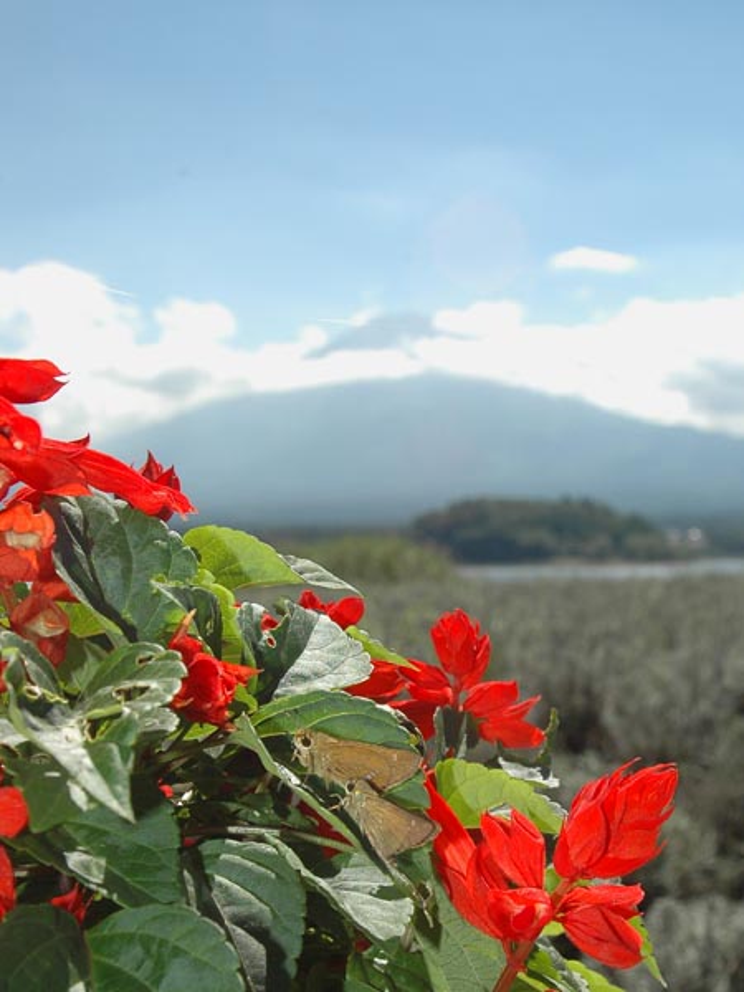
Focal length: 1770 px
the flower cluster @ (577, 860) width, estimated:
40 mm
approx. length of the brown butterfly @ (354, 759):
20 mm
